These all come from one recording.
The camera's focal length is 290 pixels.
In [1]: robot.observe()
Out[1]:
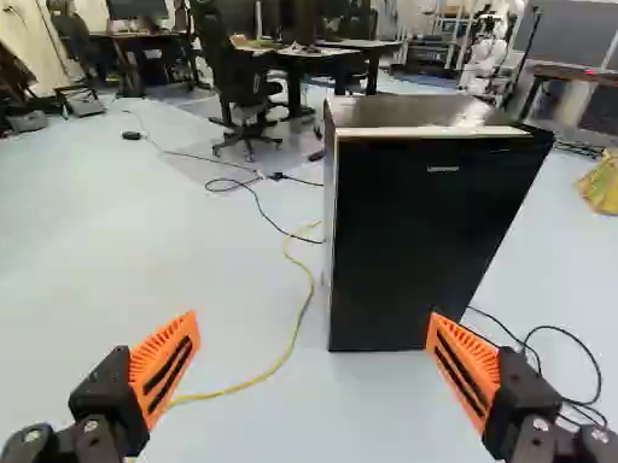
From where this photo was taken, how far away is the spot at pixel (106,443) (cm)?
9.2

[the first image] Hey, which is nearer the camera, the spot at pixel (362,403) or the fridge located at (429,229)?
fridge located at (429,229)

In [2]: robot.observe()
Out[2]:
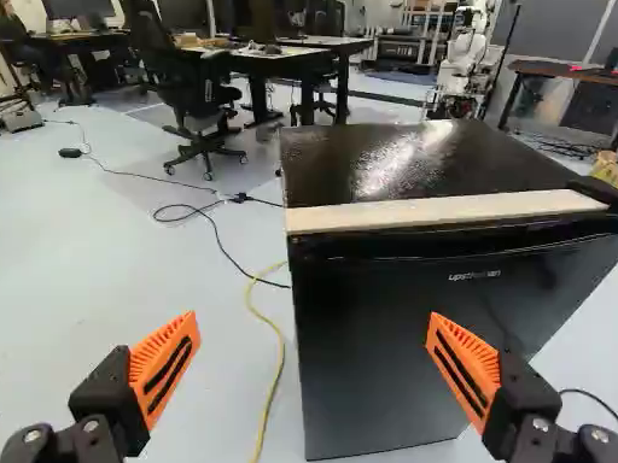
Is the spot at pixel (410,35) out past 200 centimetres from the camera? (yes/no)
yes

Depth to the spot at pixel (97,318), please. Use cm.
118.2

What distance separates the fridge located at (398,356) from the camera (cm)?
45.8

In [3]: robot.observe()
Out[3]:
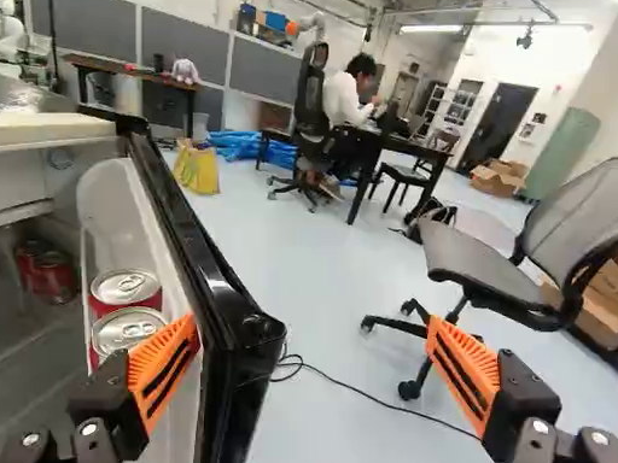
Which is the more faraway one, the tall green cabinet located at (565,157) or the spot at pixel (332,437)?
tall green cabinet located at (565,157)

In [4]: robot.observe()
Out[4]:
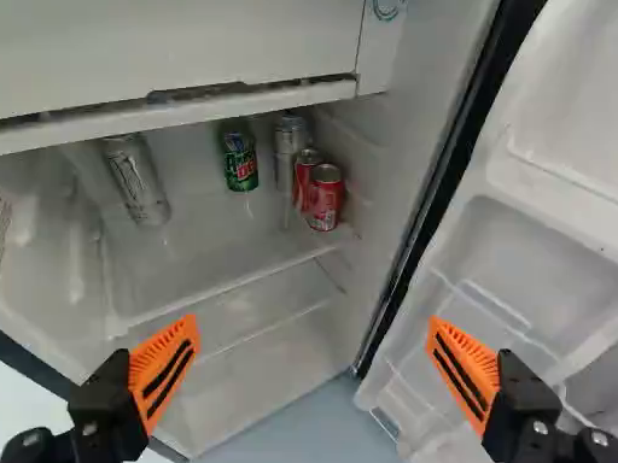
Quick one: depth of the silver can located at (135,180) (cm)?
44.6

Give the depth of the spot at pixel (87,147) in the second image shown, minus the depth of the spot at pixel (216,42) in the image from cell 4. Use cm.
257.3

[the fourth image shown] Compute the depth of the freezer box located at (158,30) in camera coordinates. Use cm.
21.8

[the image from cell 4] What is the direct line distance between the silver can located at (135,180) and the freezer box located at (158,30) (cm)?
28.4

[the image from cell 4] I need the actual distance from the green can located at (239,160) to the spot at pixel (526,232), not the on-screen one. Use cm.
45.2

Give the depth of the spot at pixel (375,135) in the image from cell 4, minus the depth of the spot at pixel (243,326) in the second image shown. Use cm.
-74.3

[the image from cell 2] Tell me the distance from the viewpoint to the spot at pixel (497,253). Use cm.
34.3

